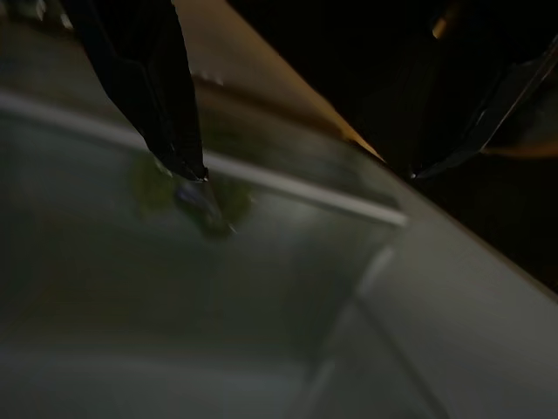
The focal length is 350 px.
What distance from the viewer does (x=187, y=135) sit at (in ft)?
0.300

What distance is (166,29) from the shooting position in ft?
0.241

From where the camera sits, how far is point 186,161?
9.8cm

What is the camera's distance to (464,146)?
3.39 inches

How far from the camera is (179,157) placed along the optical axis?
95 millimetres

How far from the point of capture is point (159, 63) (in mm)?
74

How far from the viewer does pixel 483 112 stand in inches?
2.99
